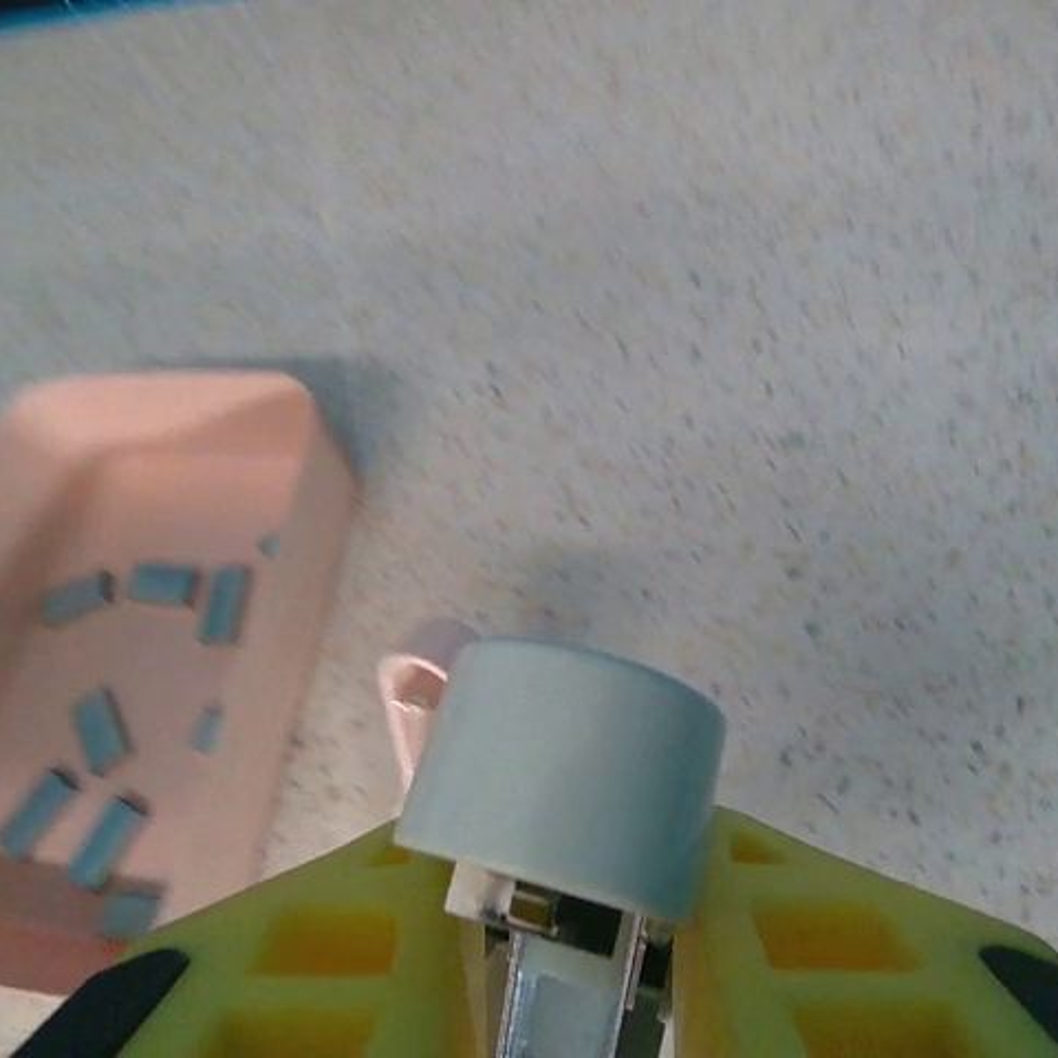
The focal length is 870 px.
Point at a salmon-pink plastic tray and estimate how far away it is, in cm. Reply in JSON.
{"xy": [69, 765], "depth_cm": 27.9}
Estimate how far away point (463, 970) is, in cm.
6.6
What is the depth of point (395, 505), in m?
0.294
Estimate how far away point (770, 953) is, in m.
0.071
